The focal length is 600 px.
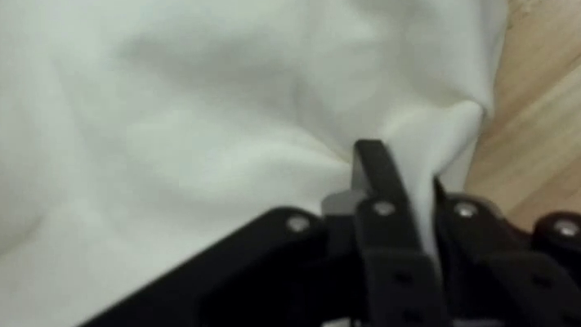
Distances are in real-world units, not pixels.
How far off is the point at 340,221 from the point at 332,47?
74mm

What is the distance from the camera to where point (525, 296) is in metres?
0.094

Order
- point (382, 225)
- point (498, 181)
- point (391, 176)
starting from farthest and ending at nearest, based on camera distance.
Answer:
1. point (498, 181)
2. point (391, 176)
3. point (382, 225)

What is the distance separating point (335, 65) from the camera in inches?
7.32

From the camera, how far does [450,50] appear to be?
0.525ft

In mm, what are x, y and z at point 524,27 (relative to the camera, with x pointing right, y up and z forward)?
(87, 51, 222)

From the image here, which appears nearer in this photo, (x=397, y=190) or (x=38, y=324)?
(x=397, y=190)

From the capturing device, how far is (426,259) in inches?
4.08

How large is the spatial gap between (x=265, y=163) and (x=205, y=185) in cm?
2.4

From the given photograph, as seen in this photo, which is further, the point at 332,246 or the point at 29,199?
the point at 29,199

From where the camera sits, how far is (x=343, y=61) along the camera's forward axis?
0.185 meters

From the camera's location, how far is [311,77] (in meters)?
0.191

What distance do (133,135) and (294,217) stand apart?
0.109 metres

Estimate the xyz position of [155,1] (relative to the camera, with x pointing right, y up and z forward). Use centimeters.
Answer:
(-4.6, 5.5, 19.9)

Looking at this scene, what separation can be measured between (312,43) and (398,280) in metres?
0.110

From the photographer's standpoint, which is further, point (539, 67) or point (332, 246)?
point (539, 67)

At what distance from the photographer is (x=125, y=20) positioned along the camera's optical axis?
0.661 ft

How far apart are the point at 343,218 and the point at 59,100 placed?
13.0 cm

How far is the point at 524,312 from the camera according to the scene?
0.091 metres

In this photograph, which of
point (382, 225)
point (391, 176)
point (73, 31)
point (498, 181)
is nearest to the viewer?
point (382, 225)

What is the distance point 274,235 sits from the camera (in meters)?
0.115

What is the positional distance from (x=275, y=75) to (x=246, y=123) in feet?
0.065

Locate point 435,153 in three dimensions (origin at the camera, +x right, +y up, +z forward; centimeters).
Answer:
(3.6, 0.3, 14.9)
